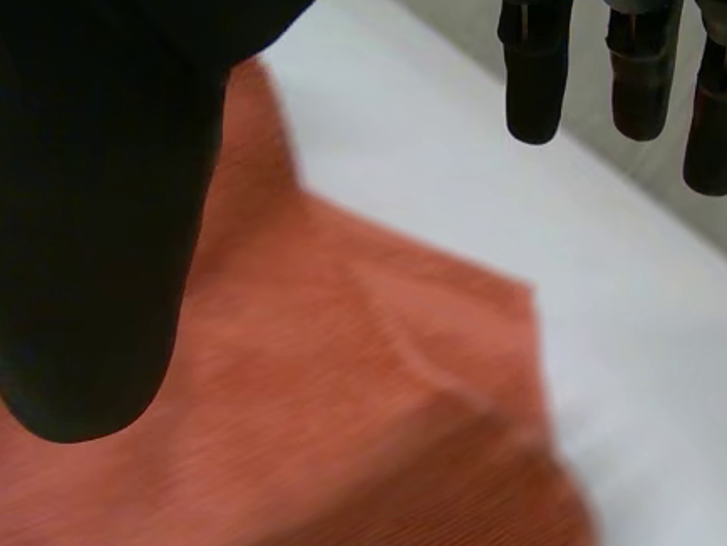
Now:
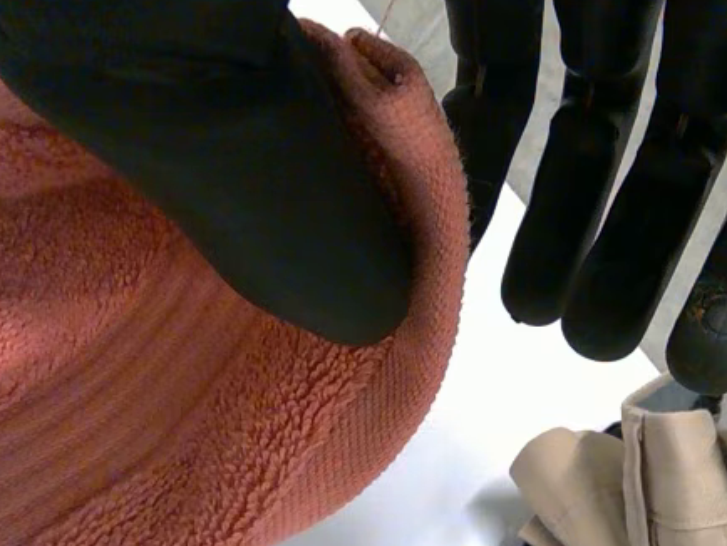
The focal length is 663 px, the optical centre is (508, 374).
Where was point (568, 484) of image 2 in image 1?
out of view
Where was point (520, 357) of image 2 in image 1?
out of view
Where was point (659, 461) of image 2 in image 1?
out of view
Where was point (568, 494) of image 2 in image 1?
out of view
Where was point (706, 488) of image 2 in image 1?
out of view
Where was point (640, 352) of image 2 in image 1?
out of view
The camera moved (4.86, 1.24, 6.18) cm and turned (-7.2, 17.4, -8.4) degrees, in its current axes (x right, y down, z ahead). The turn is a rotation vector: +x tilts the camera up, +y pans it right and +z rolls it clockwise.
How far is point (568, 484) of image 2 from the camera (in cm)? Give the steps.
Same point in image 1: out of view, so can't triangulate
Depth ≈ 25.3 cm
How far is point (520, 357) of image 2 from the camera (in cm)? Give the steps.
Same point in image 1: out of view, so can't triangulate
Depth ≈ 43.3 cm
